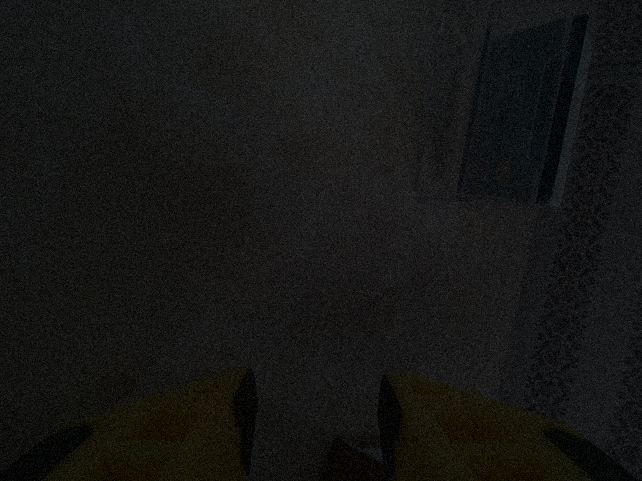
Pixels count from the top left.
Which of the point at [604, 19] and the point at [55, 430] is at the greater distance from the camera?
the point at [604, 19]
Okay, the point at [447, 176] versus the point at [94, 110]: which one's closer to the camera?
the point at [94, 110]
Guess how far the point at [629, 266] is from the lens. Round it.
approximately 67 centimetres
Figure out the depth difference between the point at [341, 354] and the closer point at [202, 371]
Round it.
approximately 7 centimetres
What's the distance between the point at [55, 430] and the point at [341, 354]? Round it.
approximately 12 centimetres
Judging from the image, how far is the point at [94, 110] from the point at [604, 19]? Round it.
approximately 80 centimetres
